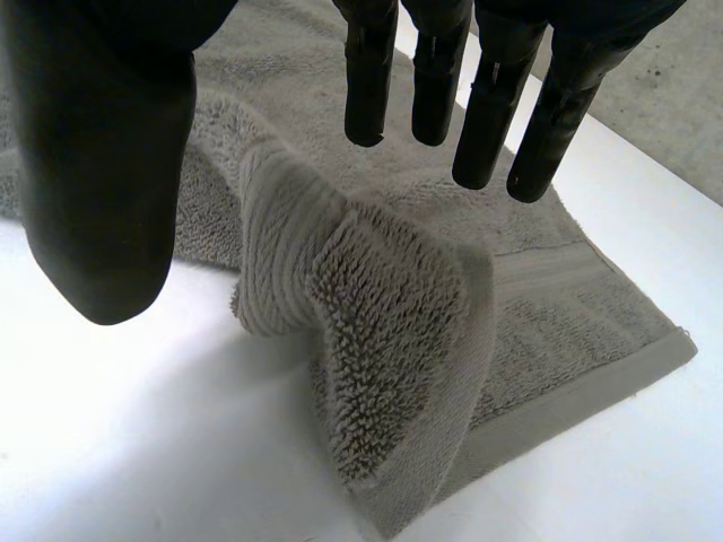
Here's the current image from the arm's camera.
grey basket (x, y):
Not in view
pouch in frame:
No
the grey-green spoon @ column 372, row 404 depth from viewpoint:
No grey-green spoon in this image
